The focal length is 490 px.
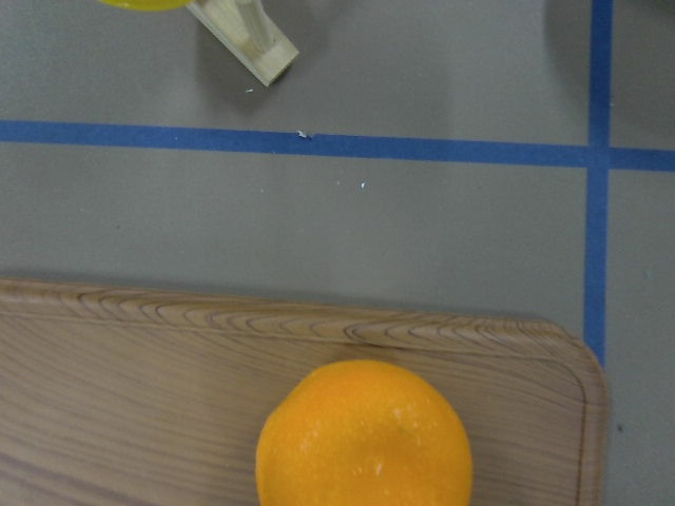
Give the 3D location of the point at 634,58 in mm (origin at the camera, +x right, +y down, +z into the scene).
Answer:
(137, -91, 224)

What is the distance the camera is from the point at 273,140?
0.223m

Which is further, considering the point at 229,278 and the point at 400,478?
the point at 229,278

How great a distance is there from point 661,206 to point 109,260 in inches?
10.00

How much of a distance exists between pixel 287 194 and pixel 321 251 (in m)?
0.030

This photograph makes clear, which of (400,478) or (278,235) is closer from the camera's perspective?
(400,478)

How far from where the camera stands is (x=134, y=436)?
0.208 metres

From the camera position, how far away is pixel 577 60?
0.224m

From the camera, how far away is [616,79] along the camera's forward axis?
224 millimetres

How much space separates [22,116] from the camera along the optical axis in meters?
0.223

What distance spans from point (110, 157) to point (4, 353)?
0.315 ft

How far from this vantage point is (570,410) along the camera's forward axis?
210 mm

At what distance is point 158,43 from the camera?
222mm

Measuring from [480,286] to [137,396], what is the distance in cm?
15.8

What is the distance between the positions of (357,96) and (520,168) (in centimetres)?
8.1

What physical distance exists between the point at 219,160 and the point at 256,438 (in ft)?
0.404

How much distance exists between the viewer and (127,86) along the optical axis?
0.223 meters

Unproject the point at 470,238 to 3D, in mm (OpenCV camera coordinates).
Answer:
(61, -7, 223)

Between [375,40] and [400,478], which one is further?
[375,40]

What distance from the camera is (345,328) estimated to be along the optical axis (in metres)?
0.209

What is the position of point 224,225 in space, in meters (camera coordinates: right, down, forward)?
(-0.052, -0.014, 0.223)
